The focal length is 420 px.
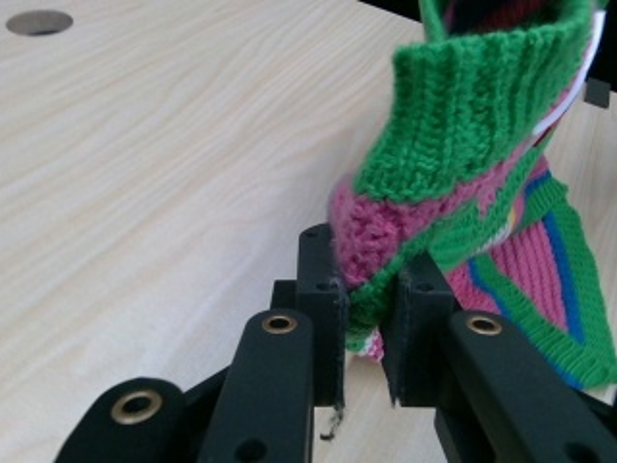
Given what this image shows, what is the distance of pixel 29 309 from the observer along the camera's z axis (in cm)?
18.8

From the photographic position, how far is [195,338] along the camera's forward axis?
18.7 cm

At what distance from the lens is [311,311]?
0.08 metres

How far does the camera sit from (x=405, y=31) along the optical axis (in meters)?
0.41

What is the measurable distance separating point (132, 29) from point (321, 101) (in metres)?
0.18

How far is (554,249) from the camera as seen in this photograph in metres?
0.23

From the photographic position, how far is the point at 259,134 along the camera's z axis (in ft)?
0.93

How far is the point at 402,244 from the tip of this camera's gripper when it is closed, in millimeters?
32

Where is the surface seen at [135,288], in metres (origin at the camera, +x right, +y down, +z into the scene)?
(-0.082, 0.027, 0.201)

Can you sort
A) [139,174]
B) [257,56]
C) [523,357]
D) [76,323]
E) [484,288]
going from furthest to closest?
[257,56] > [139,174] > [484,288] > [76,323] > [523,357]

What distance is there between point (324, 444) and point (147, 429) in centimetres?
12.9

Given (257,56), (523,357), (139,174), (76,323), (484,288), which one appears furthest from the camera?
(257,56)

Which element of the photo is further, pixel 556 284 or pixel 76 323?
pixel 556 284

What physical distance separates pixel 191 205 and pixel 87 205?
5.5 centimetres

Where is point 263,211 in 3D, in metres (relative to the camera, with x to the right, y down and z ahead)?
(-0.026, -0.012, 0.240)

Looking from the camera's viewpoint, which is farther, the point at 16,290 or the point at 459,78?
the point at 16,290

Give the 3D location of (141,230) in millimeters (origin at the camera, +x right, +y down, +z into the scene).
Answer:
(-88, 0, 223)

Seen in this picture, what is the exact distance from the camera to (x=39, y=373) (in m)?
0.17

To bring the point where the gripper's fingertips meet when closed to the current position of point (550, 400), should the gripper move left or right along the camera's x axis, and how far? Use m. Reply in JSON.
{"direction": "right", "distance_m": 0.018}

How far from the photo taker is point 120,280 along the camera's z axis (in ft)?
0.66

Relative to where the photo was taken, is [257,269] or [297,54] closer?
[257,269]

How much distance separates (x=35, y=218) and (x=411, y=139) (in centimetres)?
21.9

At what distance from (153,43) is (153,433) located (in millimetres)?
363

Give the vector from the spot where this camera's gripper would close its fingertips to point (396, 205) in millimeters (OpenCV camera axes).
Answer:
(4, -12, -36)

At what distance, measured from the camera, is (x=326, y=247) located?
0.09 m

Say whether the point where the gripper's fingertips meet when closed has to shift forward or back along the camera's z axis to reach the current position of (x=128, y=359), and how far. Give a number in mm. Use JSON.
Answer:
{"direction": "forward", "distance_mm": 65}

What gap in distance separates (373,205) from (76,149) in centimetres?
24.1
